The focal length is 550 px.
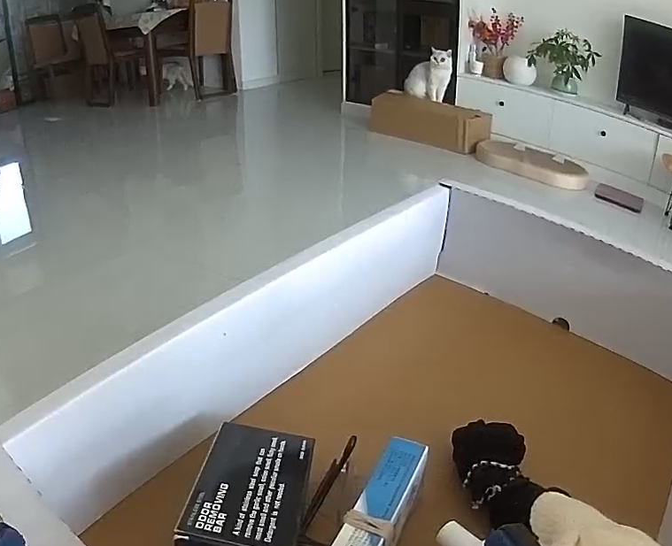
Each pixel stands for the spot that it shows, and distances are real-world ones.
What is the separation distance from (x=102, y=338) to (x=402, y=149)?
1999mm

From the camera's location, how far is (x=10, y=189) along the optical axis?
236.1 cm

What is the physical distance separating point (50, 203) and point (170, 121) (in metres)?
1.40

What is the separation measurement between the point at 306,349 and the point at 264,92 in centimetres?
404.1

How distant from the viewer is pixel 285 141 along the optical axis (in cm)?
296.0

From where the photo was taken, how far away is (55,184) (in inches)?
94.74

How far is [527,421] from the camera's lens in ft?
1.30

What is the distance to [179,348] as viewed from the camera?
31.5 cm

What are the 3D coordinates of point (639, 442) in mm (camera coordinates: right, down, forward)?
(253, 122, 380)

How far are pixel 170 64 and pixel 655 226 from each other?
11.771ft

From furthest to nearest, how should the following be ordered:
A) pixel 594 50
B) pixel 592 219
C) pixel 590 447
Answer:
1. pixel 594 50
2. pixel 592 219
3. pixel 590 447

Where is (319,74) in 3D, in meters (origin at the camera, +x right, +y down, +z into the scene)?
(-0.100, -1.804, 4.732)

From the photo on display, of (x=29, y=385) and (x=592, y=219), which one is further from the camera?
(x=592, y=219)

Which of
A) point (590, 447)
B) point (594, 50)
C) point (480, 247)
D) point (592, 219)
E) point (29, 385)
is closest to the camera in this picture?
point (590, 447)

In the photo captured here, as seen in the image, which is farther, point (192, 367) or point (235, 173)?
point (235, 173)

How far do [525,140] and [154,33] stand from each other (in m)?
2.67

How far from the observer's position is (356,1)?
3256mm

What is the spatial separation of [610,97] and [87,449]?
10.189ft

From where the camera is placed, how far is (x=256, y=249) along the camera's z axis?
5.989ft

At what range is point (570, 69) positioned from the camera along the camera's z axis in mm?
2686

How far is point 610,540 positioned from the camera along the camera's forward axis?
0.714 feet

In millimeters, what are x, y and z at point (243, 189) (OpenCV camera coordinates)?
(-387, -360, 2297)

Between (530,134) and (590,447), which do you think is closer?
(590,447)
